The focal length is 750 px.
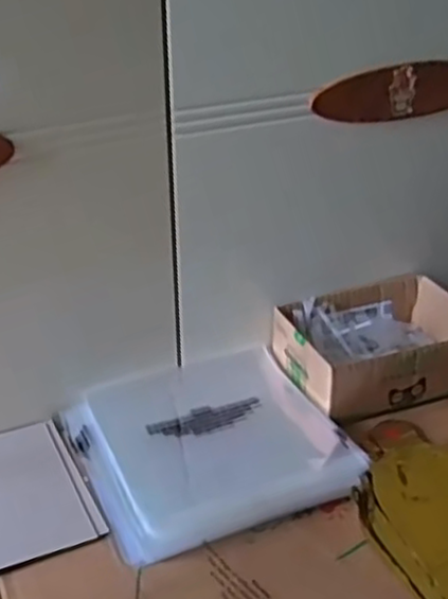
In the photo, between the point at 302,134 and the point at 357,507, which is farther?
the point at 302,134

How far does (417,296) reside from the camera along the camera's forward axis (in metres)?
0.845

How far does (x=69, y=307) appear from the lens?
2.340 feet

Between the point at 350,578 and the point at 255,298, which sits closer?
the point at 350,578

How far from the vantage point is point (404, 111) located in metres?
0.729

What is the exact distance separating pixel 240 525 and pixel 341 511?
3.50 inches

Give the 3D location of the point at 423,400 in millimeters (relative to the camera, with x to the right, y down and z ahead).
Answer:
(200, 101, 750)

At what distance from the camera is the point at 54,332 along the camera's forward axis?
71.4 cm

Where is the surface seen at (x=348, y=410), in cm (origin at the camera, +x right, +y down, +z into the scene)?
(12.1, 10.8, 72.2)

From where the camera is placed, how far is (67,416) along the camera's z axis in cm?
71.7

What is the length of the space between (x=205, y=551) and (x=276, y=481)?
0.339 feet

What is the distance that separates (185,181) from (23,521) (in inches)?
13.67

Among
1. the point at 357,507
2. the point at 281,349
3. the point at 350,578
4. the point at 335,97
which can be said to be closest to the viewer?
the point at 350,578

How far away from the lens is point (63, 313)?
713 millimetres

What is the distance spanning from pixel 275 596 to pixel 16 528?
0.747ft

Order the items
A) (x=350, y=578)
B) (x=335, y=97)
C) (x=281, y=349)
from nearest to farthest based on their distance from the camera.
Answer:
(x=350, y=578)
(x=335, y=97)
(x=281, y=349)

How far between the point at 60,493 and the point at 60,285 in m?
0.194

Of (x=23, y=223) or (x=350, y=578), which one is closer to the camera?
(x=350, y=578)

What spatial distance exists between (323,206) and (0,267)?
345 millimetres

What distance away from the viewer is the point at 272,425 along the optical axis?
28.01 inches

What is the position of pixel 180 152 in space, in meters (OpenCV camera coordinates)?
(-0.041, -0.138, 0.722)

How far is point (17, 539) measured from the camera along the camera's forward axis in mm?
605

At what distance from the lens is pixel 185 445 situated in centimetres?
67.6
